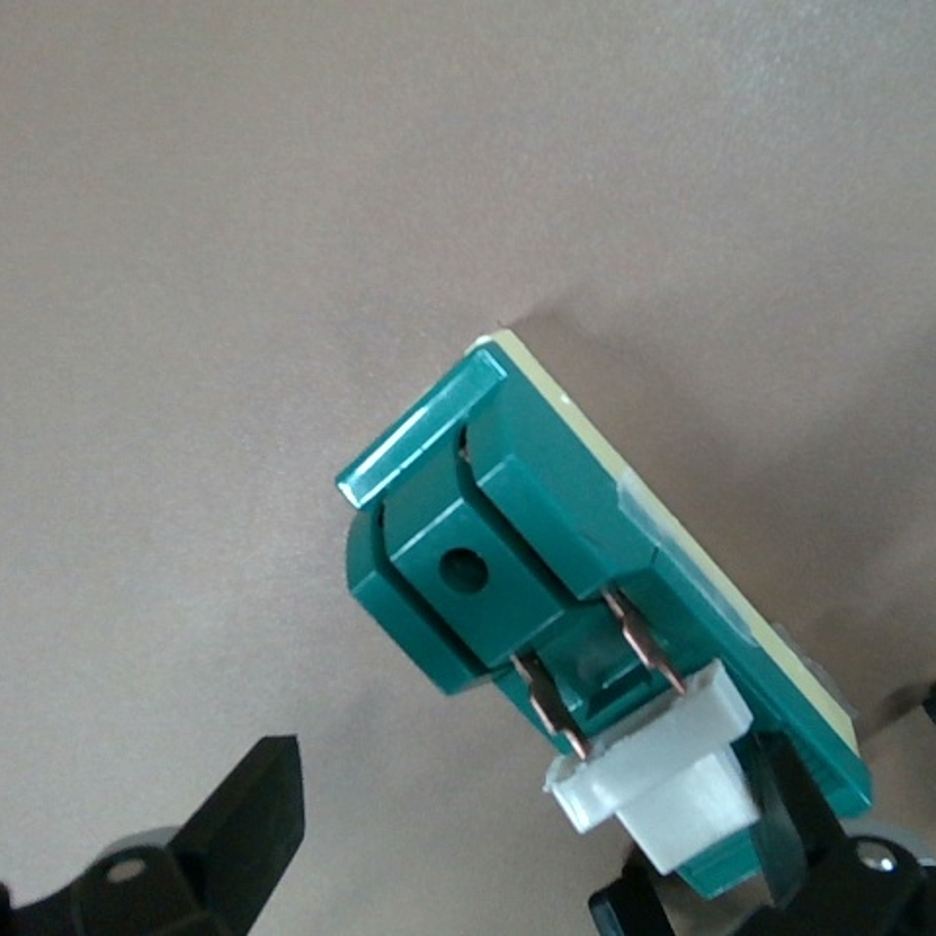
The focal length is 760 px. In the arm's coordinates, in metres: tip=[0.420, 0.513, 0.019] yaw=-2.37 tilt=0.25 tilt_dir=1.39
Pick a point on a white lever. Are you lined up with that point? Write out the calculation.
White lever: pixel (677, 792)
Going straight down, the gripper lands at: (546, 695)
Gap right in the image: about 0.034 m
Gap up in the image: about 0.011 m (measured parallel to the ground, though from here the point appears below the landing spot)
Image right, in the arm's axes = (cos(yaw), sin(yaw)) = (cos(-2.37), sin(-2.37)) = (-0.717, -0.697)
Image up, in the arm's axes = (-sin(yaw), cos(yaw)) = (0.697, -0.717)
Move = gap right * image right + gap up * image up = 0.034 * (-0.717, -0.697) + 0.011 * (0.697, -0.717) = (-0.017, -0.032) m
New position = tip + move = (0.420, 0.513) + (-0.017, -0.032) = (0.403, 0.481) m
Distance to move = sqrt((-0.017)^2 + (-0.032)^2) = 0.036 m
Lined up (within 0.02 m)? 0.036 >= 0.02, so no
